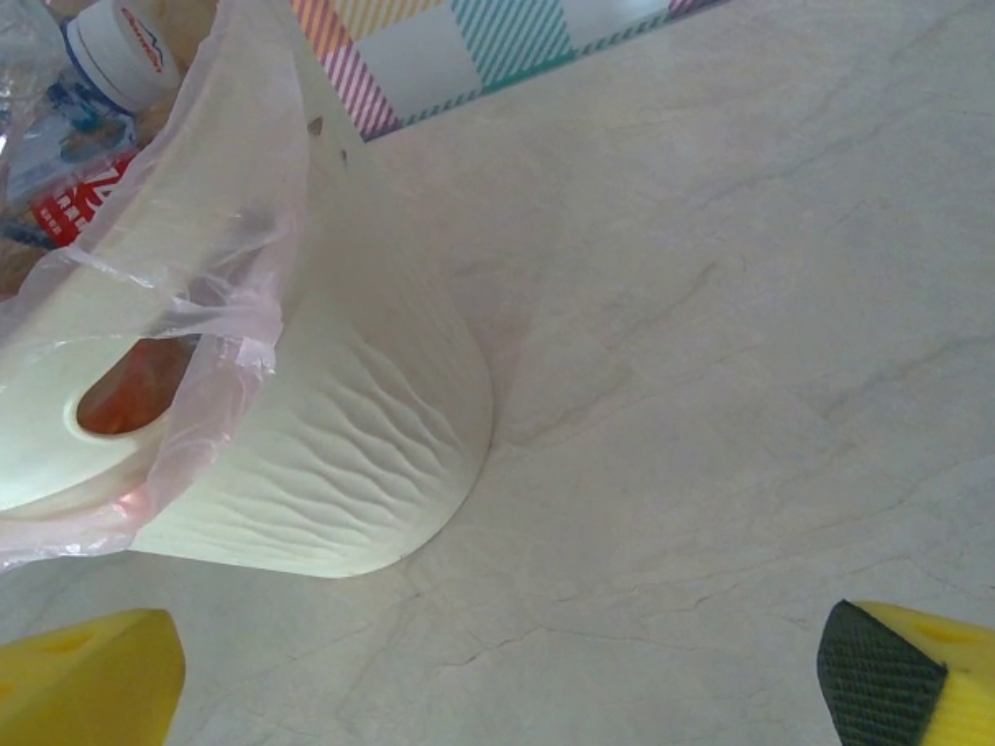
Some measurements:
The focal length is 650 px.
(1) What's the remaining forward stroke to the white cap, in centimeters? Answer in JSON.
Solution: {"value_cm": 18.4}
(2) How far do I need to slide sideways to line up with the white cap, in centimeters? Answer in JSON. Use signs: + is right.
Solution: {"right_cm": -13.1}
